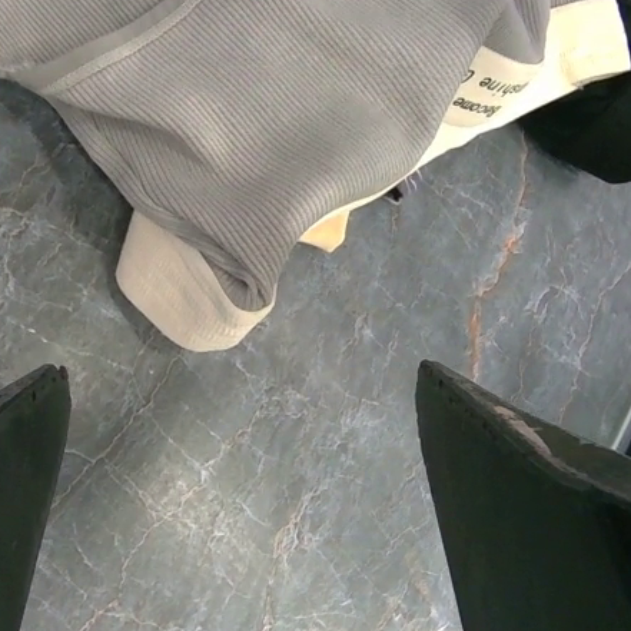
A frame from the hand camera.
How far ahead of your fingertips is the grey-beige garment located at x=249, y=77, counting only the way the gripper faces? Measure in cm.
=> 8.5 centimetres
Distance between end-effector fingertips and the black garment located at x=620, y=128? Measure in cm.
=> 24.2 centimetres
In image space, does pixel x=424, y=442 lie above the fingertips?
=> No
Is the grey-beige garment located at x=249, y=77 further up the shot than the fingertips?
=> Yes
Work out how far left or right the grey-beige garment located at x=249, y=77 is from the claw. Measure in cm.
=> Right 0.3 centimetres
